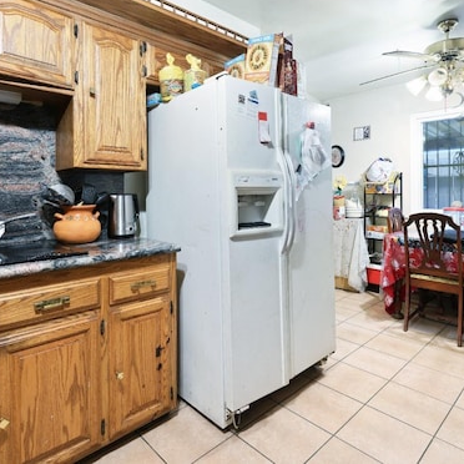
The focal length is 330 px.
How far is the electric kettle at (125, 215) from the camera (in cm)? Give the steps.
Opposite edges: (123, 193), (123, 238)
True span ≈ 25.8 cm
Span in pixels = 238 − 193 = 45 px
Distance = focal length × true span / span in pixels = 330 × 25.8 / 45 = 189.2 cm
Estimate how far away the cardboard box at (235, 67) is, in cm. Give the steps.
Opposite edges: (240, 54), (240, 78)
True span ≈ 13.8 cm
Span in pixels = 78 − 54 = 24 px
Distance = focal length × true span / span in pixels = 330 × 13.8 / 24 = 189.8 cm
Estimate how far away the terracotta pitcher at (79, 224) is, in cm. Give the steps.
Opposite edges: (52, 225), (101, 225)
True span ≈ 25.4 cm
Span in pixels = 101 − 52 = 49 px
Distance = focal length × true span / span in pixels = 330 × 25.4 / 49 = 171.1 cm
